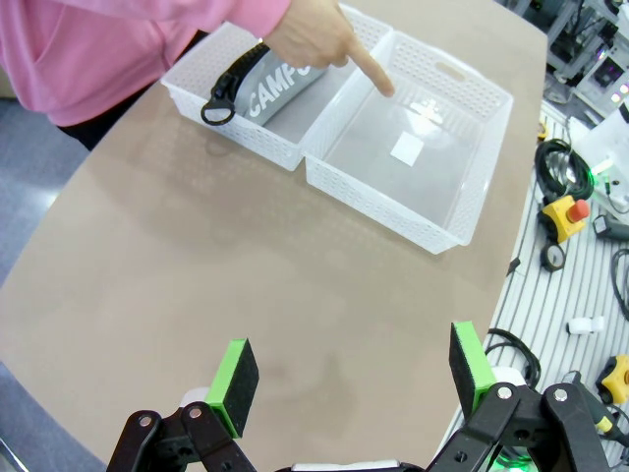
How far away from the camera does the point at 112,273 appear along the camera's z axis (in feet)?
1.272

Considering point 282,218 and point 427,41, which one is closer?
point 282,218

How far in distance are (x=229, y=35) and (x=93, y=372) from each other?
19.46 inches

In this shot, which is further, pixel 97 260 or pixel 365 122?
pixel 365 122

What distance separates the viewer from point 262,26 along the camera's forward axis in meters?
0.306

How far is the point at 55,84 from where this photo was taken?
38.6 centimetres

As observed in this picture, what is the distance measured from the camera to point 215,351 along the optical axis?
37.4 cm

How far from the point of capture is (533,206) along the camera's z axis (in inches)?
25.81

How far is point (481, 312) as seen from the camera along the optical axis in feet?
1.380

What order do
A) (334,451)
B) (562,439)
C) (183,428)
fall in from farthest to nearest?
(334,451), (183,428), (562,439)

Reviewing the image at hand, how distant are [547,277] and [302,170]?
524 mm

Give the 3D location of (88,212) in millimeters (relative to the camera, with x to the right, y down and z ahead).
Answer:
(-303, -39, 409)

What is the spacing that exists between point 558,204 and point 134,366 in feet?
2.513

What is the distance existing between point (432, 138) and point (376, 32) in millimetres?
194

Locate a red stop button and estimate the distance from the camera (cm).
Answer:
(570, 210), 57.4 cm

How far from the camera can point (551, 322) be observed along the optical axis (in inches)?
22.49

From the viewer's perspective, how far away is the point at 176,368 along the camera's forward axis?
36.2cm

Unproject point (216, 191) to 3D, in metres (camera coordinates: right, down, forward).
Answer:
(-0.126, -0.064, 0.437)
